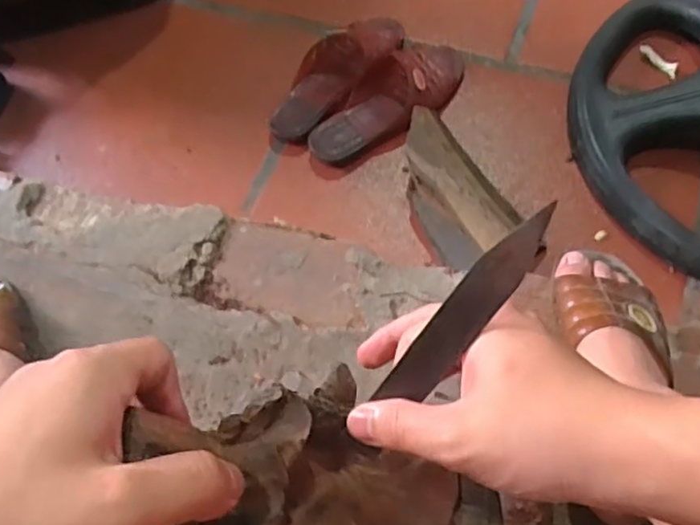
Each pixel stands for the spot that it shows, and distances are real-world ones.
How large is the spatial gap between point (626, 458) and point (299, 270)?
1.474ft

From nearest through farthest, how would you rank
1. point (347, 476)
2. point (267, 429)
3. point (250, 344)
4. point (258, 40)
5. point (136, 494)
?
point (136, 494) < point (267, 429) < point (347, 476) < point (250, 344) < point (258, 40)

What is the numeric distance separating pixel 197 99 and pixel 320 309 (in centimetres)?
39.3

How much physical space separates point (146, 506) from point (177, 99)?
2.371 feet

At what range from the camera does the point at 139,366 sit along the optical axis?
257 millimetres

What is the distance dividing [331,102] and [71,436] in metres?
0.636

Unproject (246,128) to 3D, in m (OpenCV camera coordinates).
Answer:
(-0.133, -0.173, 0.832)

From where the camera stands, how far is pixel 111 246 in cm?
66.0

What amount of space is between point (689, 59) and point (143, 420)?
0.766 metres

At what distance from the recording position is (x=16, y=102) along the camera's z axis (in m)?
0.854

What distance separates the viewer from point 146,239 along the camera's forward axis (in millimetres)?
660

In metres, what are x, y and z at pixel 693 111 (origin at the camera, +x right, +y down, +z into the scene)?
(0.370, -0.163, 0.666)

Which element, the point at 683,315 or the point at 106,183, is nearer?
the point at 683,315

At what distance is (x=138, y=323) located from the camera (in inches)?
24.72

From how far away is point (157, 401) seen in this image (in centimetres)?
27.0

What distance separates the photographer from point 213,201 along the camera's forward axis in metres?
0.774

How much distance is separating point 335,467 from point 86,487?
0.446ft

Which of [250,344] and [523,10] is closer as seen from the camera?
[250,344]

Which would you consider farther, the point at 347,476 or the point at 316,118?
the point at 316,118

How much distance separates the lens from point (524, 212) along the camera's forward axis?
2.385 feet

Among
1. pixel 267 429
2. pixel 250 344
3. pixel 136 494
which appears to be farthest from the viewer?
pixel 250 344

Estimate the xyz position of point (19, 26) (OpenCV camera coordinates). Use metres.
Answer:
(-0.443, -0.318, 0.894)

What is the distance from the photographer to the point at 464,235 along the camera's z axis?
67.0 cm
